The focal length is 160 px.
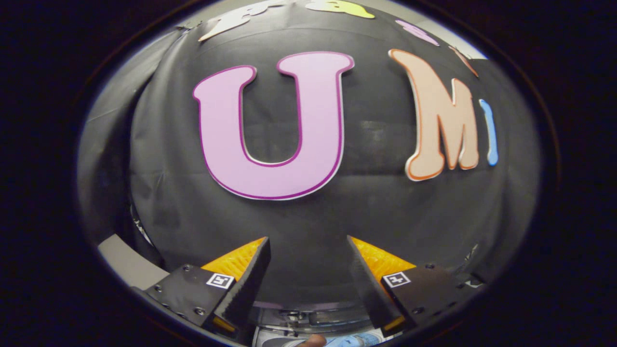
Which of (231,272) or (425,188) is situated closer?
(231,272)

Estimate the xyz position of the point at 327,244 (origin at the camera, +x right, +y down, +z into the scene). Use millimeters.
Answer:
(31, 162, 317)

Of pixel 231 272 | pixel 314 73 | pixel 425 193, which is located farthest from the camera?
pixel 425 193

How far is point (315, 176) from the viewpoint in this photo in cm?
26.9

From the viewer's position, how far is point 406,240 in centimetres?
32.1

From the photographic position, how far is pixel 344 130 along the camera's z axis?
0.253 m

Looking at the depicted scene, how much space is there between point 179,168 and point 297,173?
0.968ft

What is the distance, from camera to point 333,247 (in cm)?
31.9

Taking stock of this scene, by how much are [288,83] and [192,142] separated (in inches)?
9.56

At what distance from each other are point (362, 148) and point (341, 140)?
4.6 cm

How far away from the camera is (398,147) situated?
0.848 feet

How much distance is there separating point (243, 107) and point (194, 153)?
0.519 ft

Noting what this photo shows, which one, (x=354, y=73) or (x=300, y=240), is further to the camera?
(x=300, y=240)

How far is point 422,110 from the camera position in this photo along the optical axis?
21.7cm

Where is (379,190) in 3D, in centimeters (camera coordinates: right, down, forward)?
(12.7, 2.4, 28.4)

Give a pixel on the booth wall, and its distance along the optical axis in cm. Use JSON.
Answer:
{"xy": [308, 212], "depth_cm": 29.7}

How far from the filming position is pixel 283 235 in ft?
1.022

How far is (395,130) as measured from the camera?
0.251 meters
